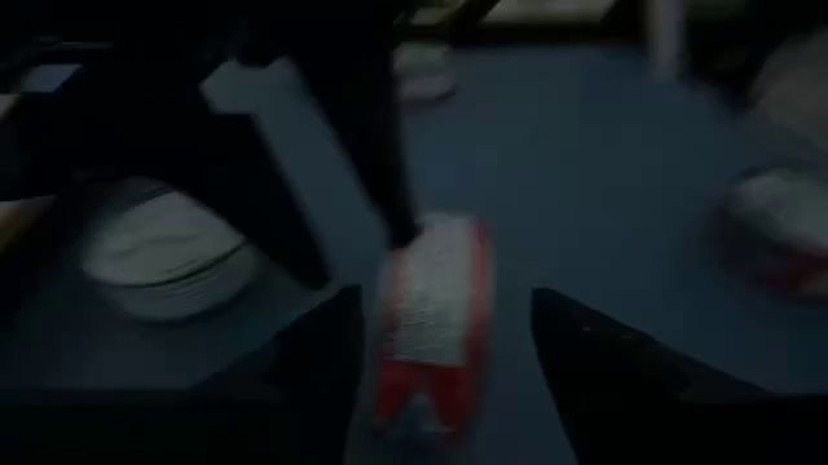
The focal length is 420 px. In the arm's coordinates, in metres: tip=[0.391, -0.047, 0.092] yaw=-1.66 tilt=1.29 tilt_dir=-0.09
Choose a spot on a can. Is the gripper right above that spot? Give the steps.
Can: at (434, 317)
Spot straight below the gripper: (451, 354)
Offset right in the image ≈ -0.005 m
Offset up in the image ≈ 0.010 m
Image right, in the arm's axes = (cos(yaw), sin(yaw)) = (cos(-1.66), sin(-1.66)) = (-0.089, -0.996)
Image up, in the arm's axes = (-sin(yaw), cos(yaw)) = (0.996, -0.089)
Move = offset right × image right + offset up × image up = -0.005 × (-0.089, -0.996) + 0.010 × (0.996, -0.089) = (0.010, 0.004) m
Goal = tip + move = (0.391, -0.047) + (0.010, 0.004) = (0.401, -0.043) m
Distance to move = √(0.010² + 0.004²) = 0.011 m
Lined up (within 0.02 m)? 0.011 < 0.02, so yes
